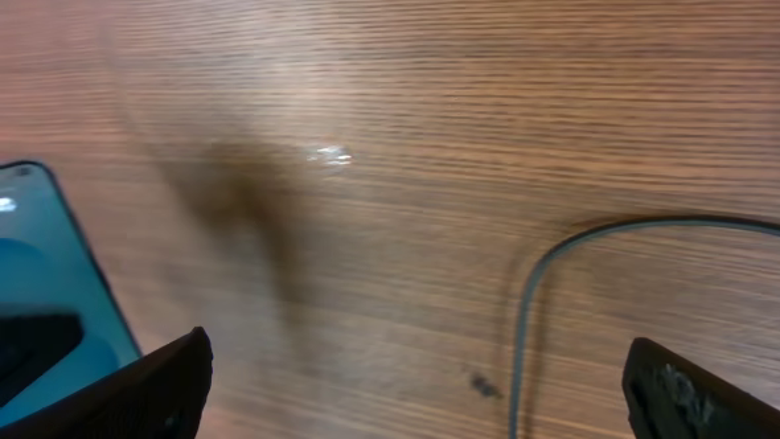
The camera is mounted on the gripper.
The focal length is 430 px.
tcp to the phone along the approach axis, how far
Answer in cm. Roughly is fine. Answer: 8 cm
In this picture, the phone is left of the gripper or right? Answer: left
